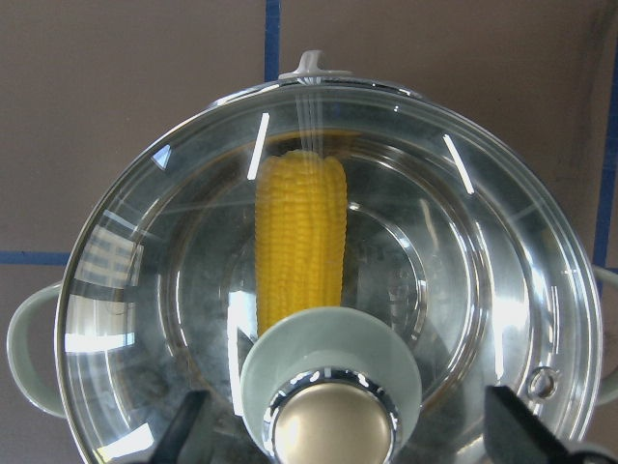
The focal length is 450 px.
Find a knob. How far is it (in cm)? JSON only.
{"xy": [333, 425], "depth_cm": 14.1}
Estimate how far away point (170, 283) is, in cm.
27.2
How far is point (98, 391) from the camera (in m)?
0.215
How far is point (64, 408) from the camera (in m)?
0.218
